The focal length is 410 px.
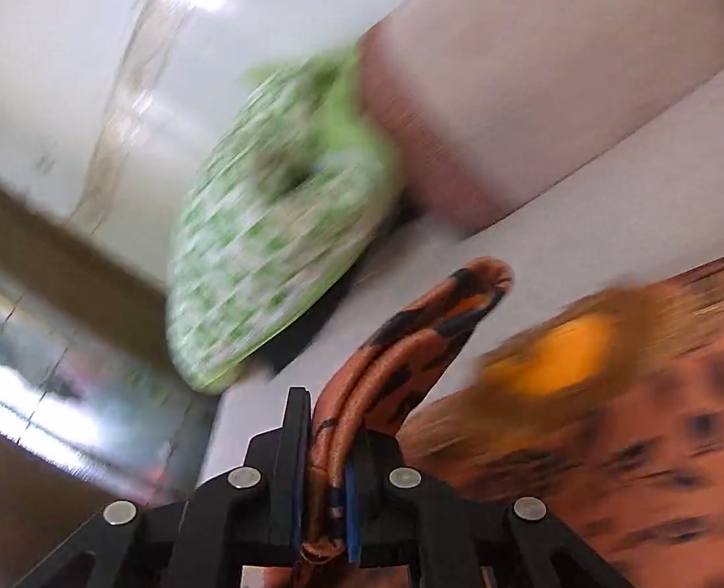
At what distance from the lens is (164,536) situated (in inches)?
2.29

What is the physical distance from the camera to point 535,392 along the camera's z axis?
0.839ft

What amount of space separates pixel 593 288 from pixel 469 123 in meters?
0.215

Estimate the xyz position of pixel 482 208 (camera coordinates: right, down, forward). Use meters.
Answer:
(0.139, -0.096, 0.443)

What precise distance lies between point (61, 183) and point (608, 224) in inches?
50.68

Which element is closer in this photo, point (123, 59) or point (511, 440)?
point (511, 440)

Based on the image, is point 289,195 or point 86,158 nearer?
point 289,195

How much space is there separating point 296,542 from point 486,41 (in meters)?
0.430

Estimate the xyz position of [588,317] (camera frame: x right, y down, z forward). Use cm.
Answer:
(15.8, 1.7, 24.9)

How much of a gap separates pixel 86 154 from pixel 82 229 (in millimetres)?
244

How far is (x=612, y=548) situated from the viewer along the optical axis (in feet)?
0.479

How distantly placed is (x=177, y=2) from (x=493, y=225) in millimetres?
689

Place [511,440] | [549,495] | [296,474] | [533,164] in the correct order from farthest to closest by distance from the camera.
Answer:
[533,164] → [511,440] → [549,495] → [296,474]

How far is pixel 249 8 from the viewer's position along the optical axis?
568 millimetres

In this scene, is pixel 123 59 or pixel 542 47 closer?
pixel 542 47

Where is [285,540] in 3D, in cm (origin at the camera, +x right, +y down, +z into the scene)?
(-1.3, 4.5, 6.3)

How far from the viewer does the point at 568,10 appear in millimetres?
281

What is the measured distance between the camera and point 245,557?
6.2cm

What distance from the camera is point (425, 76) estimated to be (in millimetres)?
390

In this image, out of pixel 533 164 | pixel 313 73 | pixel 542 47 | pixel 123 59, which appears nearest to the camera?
pixel 542 47

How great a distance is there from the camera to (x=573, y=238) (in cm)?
31.9

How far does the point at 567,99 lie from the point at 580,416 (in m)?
0.299

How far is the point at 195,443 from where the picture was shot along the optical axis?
990mm
